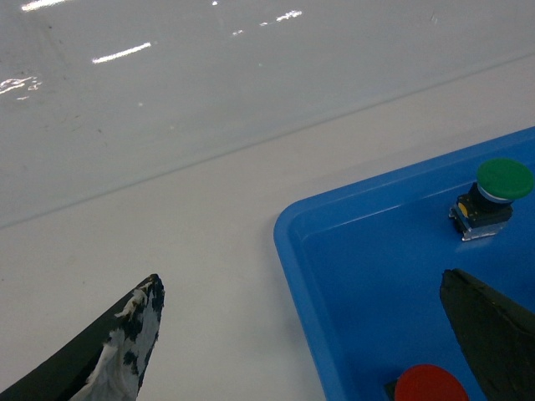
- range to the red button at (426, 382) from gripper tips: 5.4 in
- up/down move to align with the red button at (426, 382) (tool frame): down by 4.2 in
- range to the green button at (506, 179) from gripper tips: 9.0 in
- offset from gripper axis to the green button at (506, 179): right by 6.5 in / down by 1.5 in
